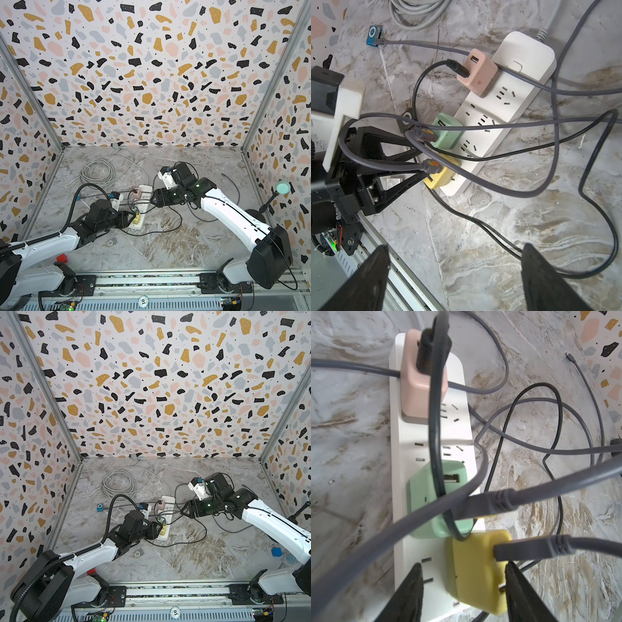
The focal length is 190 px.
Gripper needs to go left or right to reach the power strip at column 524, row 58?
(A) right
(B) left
A
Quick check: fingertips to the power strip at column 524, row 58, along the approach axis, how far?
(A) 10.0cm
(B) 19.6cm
B
